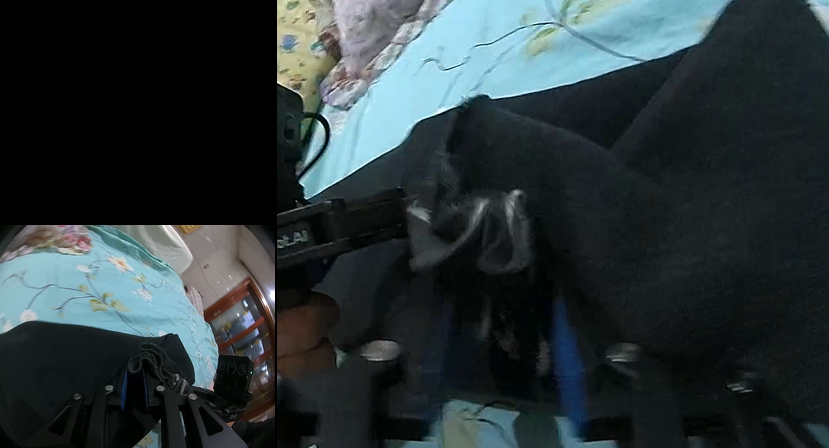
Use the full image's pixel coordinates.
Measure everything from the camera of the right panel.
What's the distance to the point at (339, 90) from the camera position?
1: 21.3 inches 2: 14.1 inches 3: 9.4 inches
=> 1: 21.3 inches
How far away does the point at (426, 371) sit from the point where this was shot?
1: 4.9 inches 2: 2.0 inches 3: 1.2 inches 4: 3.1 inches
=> 4: 3.1 inches
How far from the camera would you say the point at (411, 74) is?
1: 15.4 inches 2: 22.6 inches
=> 1: 15.4 inches
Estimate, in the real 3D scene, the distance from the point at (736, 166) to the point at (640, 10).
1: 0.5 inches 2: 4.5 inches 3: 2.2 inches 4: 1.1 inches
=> 2: 4.5 inches
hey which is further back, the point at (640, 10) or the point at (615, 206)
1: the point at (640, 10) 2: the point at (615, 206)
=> 1: the point at (640, 10)
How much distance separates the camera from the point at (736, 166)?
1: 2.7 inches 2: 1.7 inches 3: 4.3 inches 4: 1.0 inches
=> 3: 4.3 inches
